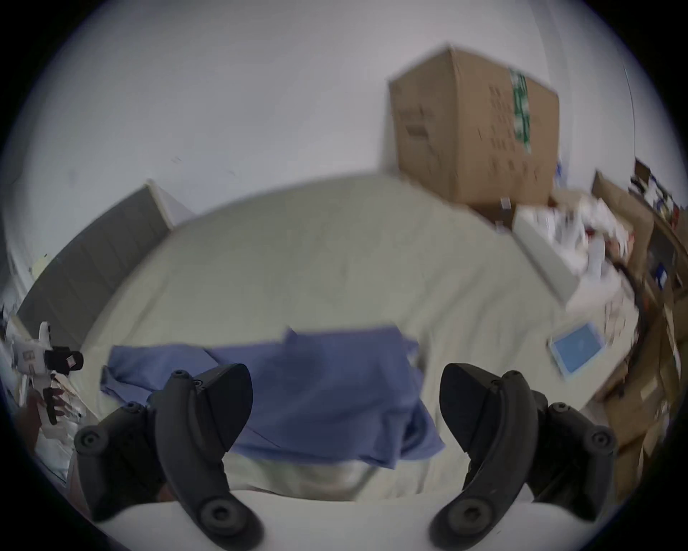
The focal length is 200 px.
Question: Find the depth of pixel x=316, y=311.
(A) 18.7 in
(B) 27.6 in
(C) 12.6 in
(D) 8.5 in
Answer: (C) 12.6 in

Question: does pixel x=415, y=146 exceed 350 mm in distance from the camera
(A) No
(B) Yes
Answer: (B) Yes

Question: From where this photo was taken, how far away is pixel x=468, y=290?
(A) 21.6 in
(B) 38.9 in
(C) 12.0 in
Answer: (C) 12.0 in

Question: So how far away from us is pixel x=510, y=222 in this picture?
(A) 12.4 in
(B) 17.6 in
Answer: (B) 17.6 in

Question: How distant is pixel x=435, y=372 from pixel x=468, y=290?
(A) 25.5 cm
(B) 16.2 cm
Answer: (B) 16.2 cm

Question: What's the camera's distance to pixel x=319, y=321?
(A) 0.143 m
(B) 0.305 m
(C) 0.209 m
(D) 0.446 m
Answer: (B) 0.305 m

